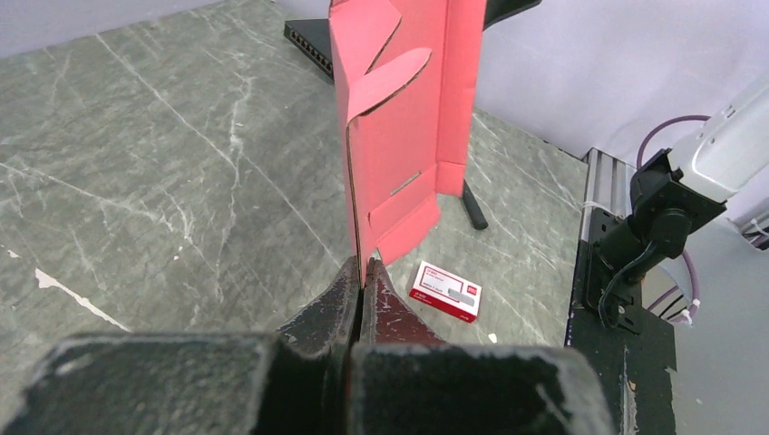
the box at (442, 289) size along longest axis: 6.9 centimeters.
